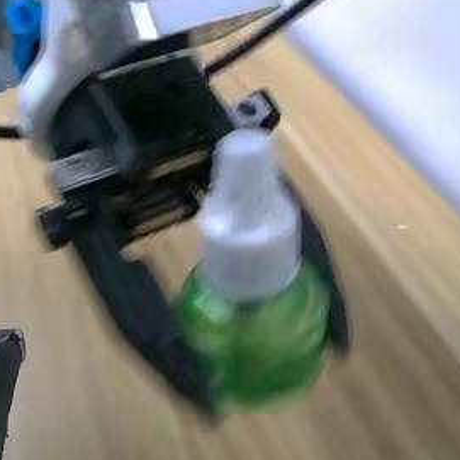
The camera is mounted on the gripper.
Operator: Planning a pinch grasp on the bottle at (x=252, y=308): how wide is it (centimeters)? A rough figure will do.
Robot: 3 centimeters
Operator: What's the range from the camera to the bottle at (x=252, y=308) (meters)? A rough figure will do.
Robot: 0.18 meters
